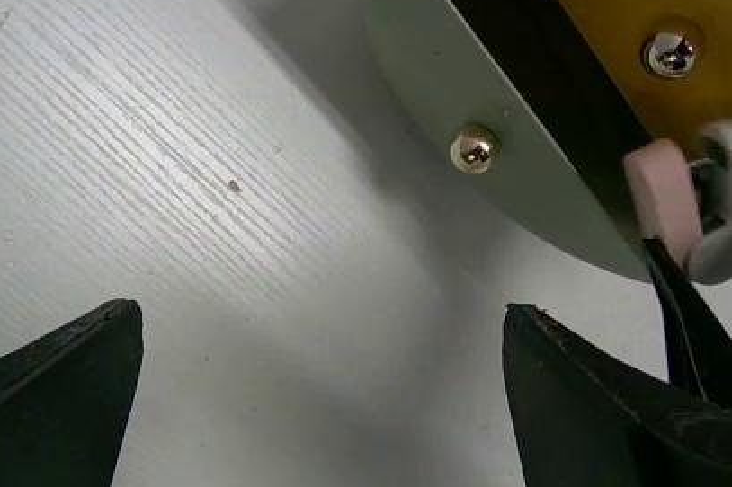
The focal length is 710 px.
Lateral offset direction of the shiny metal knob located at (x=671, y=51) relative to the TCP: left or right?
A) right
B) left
A) right
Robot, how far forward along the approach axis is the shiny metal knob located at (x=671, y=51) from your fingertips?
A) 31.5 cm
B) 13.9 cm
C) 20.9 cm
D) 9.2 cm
B) 13.9 cm
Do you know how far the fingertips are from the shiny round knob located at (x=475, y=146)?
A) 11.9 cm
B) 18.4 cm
B) 18.4 cm
